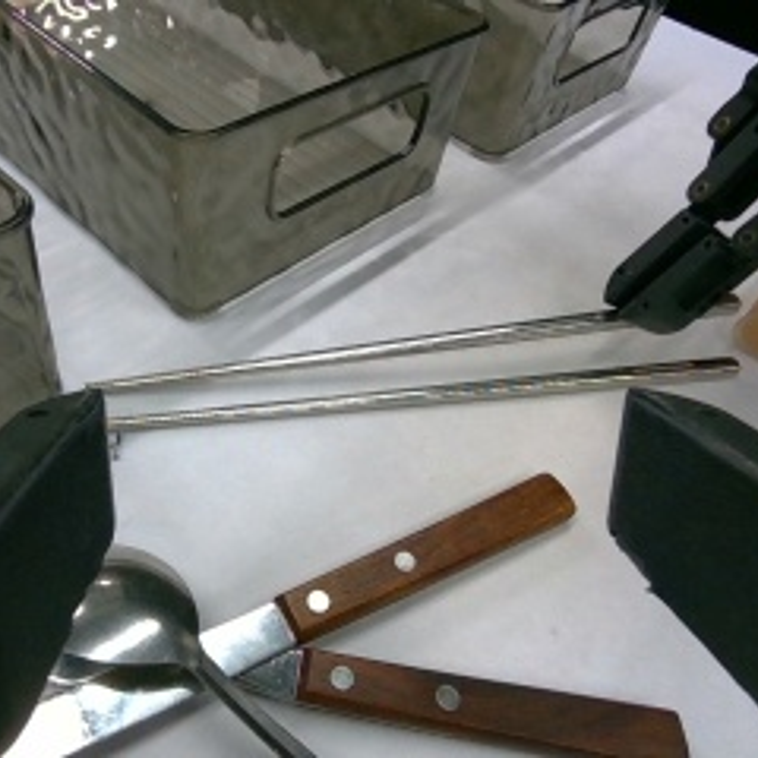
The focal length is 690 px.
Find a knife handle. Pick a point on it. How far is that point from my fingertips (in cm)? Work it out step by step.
Where the fingertips would meet: pixel (371, 419), depth ≈ 11.2 cm
Knife handle: pixel (405, 566), depth ≈ 18.8 cm
Ahead = object depth - fingertip depth = 18.8 - 11.2 = 7.6 cm
Right of the fingertips ≈ 1.7 cm
Down from the fingertips ≈ 4.5 cm
Total distance = √(ahead² + right² + down²) = √(7.6² + 1.7² + 4.5²) = 9.0 cm
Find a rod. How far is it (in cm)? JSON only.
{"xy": [705, 371], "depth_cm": 26.3}
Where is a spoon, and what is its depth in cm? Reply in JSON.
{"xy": [134, 623], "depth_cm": 16.7}
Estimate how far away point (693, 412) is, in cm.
8.6
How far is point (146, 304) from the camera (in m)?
0.254
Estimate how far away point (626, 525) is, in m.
0.094
